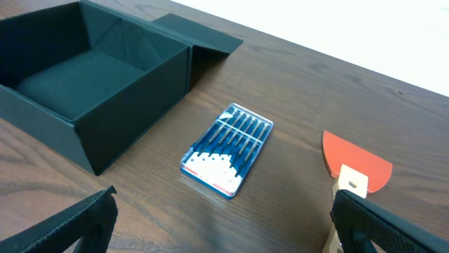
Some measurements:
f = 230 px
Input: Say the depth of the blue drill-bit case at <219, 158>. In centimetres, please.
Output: approx. 27.4cm
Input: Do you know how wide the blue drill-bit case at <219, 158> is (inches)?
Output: approx. 2.7in
